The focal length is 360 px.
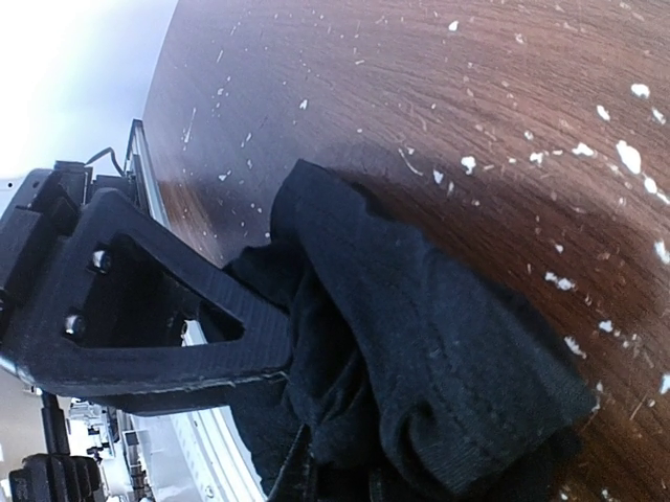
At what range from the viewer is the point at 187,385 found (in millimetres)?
91

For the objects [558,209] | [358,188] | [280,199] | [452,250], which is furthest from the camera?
[280,199]

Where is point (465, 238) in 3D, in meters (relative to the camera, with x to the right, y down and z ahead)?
(0.031, -0.002, 0.084)

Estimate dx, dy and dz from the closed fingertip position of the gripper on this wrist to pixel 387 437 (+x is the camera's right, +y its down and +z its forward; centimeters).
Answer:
(1.0, -0.9, -1.4)

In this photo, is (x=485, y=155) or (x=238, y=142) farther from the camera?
(x=238, y=142)

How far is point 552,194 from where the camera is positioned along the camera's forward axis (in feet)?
0.221

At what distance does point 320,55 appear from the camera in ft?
0.434

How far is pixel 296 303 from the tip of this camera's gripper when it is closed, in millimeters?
43

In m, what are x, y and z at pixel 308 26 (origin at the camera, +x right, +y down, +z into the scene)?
(-0.014, -0.101, 0.141)

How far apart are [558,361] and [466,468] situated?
0.032 metres

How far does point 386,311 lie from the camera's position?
9.3 cm

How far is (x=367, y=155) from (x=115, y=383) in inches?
4.02

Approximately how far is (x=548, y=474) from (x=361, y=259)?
0.076m

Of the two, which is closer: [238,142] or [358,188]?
[358,188]

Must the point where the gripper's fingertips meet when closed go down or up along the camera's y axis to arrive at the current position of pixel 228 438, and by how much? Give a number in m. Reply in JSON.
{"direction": "down", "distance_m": 0.067}

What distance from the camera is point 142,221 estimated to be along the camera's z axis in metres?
0.103

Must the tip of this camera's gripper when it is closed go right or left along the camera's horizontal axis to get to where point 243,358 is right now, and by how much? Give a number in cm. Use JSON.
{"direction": "left", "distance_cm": 2.9}

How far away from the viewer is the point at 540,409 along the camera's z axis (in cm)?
6.2

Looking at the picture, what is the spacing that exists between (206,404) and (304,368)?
54 mm

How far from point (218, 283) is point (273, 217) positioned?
4.1cm

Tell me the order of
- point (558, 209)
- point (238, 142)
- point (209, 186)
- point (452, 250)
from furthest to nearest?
point (209, 186)
point (238, 142)
point (452, 250)
point (558, 209)

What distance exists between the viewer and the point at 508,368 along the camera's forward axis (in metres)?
0.069

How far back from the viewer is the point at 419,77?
9.5cm

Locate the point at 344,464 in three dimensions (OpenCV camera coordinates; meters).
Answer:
(0.001, 0.051, 0.074)

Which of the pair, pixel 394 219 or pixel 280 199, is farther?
pixel 280 199

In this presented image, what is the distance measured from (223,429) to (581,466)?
0.207m

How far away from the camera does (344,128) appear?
120mm
